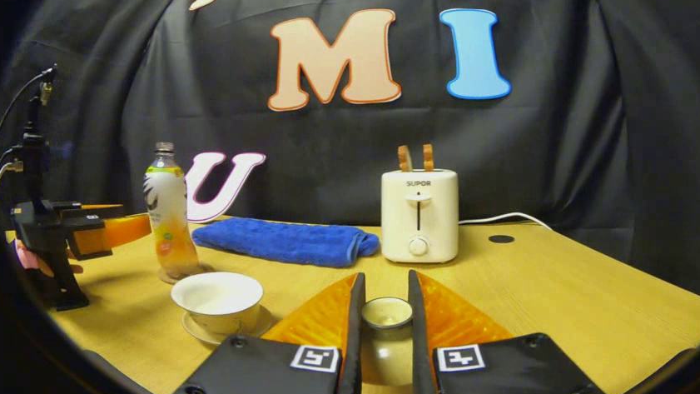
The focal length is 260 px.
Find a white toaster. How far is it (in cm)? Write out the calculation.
Pixel: (420, 193)
Opposite edges: (381, 216), (458, 216)
Span in the image = 458 - 381 = 77 px
Actual span: about 13.1 cm
Distance = focal length * actual span / span in the image = 260 * 13.1 / 77 = 44.2 cm
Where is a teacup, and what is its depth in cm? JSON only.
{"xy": [220, 296], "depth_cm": 19.3}
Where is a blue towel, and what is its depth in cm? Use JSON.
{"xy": [295, 243], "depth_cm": 46.8}
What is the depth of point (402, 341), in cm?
8.8
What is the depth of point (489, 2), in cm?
65.9
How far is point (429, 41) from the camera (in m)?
0.694
